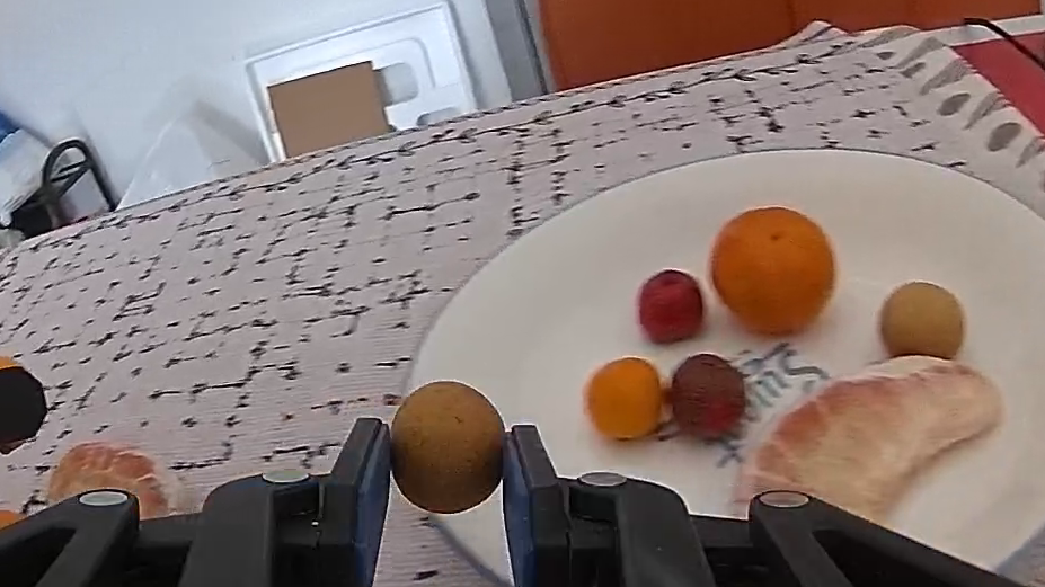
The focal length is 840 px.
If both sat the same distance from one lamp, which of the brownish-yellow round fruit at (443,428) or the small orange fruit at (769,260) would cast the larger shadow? the small orange fruit
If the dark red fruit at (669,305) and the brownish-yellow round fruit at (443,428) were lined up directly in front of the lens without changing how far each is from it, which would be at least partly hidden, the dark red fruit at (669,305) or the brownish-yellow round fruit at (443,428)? the dark red fruit
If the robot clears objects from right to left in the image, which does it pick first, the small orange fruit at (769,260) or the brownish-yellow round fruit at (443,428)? the small orange fruit
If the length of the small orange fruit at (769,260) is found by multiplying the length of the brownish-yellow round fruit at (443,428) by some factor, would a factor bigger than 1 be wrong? no
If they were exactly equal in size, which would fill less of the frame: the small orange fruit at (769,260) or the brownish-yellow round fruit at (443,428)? the small orange fruit
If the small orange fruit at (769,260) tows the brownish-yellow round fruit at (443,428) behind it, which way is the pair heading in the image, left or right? right
